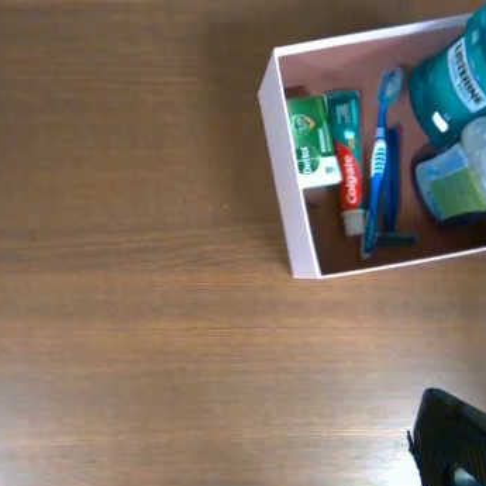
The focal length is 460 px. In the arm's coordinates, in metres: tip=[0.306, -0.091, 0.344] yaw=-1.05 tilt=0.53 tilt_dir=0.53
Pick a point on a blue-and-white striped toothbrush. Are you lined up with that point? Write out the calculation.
Blue-and-white striped toothbrush: at (392, 79)
Where the gripper would land: (196, 316)
Error right in the picture ≈ 0.188 m
Error up in the picture ≈ 0.233 m
Picture right, in the arm's axes = (cos(yaw), sin(yaw)) = (cos(-1.05), sin(-1.05)) = (0.498, -0.867)
Picture up, in the arm's axes = (-sin(yaw), cos(yaw)) = (0.867, 0.498)
Move = error right · picture right + error up · picture up = 0.188 · (0.498, -0.867) + 0.233 · (0.867, 0.498) = (0.296, -0.047) m
Target = tip + move = (0.306, -0.091) + (0.296, -0.047) = (0.602, -0.138) m
Length of the move = √(0.296² + (-0.047)²) = 0.300 m
Lined up (within 0.02 m)? 0.300 ≥ 0.02, so no
